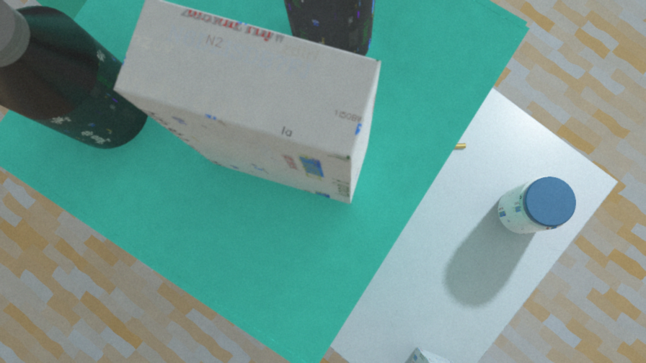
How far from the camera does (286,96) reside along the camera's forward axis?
9.13 inches

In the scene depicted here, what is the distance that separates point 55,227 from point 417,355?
1398 mm

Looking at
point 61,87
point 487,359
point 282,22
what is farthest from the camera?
point 487,359

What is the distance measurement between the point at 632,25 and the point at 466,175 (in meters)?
1.267

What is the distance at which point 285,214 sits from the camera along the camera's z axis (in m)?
0.405

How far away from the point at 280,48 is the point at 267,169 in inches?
4.85

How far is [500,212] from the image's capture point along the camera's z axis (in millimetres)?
996

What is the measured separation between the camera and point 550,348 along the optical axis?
1813mm

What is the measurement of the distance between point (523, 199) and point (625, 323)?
1.190 m

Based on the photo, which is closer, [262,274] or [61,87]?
[61,87]

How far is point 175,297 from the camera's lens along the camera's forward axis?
1880 millimetres

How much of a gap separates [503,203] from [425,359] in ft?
0.933

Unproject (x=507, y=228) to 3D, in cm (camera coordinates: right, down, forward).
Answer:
(30.6, 7.8, 100.8)

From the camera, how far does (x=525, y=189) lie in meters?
0.887

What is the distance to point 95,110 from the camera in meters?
0.348

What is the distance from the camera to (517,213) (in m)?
0.907

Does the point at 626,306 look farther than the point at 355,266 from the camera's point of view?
Yes

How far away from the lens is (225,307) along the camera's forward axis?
399 mm

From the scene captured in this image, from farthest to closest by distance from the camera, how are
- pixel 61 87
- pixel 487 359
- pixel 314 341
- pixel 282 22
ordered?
pixel 487 359 → pixel 282 22 → pixel 314 341 → pixel 61 87

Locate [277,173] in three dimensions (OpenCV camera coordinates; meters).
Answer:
(-0.027, -0.004, 0.356)

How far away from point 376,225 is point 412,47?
4.91 inches

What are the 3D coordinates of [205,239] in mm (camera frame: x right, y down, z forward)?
(-78, 39, 405)
